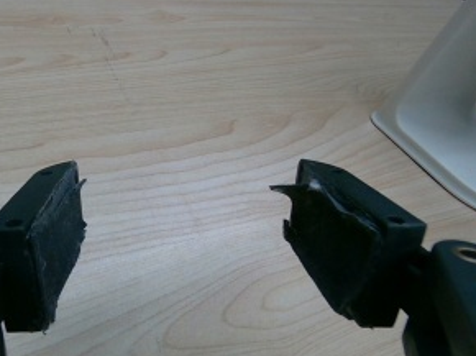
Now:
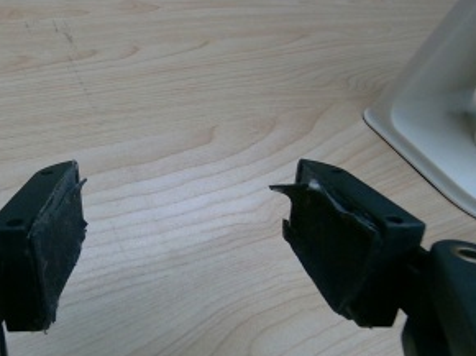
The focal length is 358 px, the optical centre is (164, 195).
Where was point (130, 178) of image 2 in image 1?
[160, 158]
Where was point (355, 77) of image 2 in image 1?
[364, 85]
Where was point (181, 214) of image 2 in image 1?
[204, 190]
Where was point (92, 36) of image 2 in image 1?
[126, 41]
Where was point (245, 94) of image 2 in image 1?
[262, 94]
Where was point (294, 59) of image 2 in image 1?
[308, 67]
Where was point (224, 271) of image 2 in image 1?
[241, 238]
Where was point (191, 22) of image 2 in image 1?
[213, 32]
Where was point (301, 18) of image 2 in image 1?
[314, 32]
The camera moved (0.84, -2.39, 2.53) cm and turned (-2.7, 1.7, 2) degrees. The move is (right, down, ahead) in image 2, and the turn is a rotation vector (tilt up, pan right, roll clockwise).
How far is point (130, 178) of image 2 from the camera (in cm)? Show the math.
Match in image 1: (160, 158)
Lens distortion: small
Without the rotation = (160, 158) rotated by (2.7, -1.7, -2) degrees = (148, 141)
Parallax in y = 141 - 178 = -37 px
Pixels from centre = 141 - 195 = -54 px
Depth = (focal length * move down - pixels from centre * move ahead) / parallax = (358 * (-2.39) - (-54) * 2.53) / (-37) = (-855.62 - (-136.62)) / (-37) = -719 / (-37) = 19.4 cm
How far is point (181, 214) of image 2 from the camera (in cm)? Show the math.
Match in image 1: (204, 190)
Lens distortion: small
Without the rotation = (204, 190) rotated by (2.7, -1.7, -2) degrees = (193, 172)
Parallax in y = 172 - 214 = -42 px
Pixels from centre = 172 - 195 = -23 px
Depth = (focal length * move down - pixels from centre * move ahead) / parallax = (358 * (-2.39) - (-23) * 2.53) / (-42) = (-855.62 - (-58.19)) / (-42) = -797.43 / (-42) = 19.0 cm
